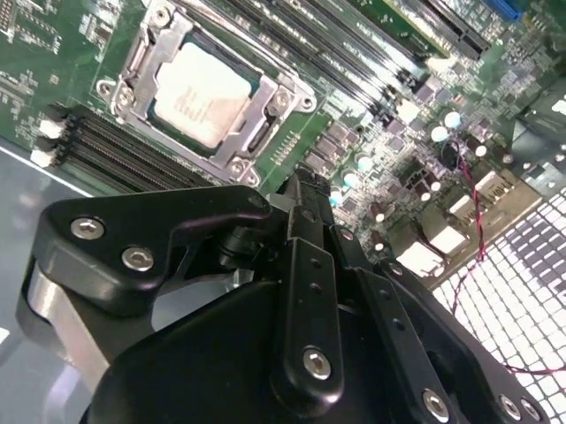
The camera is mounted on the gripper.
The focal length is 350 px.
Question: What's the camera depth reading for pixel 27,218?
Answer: Looks like 7.1 inches.

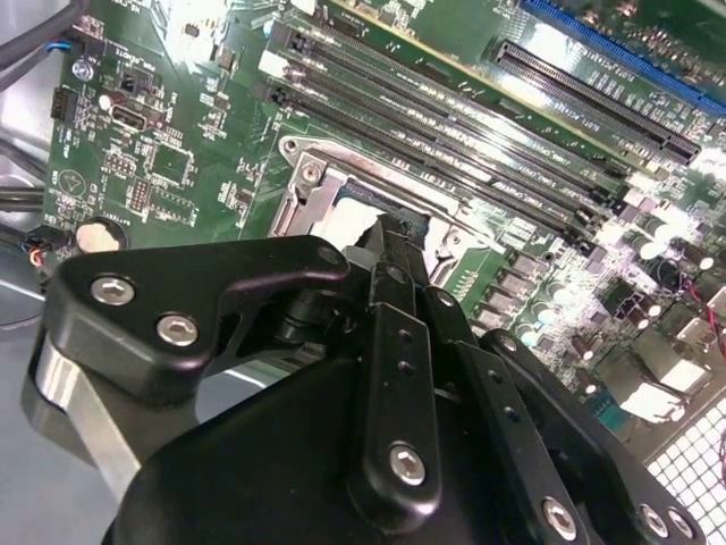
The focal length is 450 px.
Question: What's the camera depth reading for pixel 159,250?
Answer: Looks like 3.2 inches.

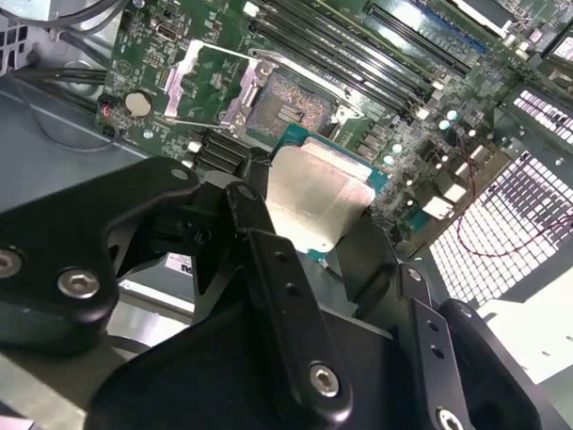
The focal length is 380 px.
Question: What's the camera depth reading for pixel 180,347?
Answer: Looks like 2.5 inches.

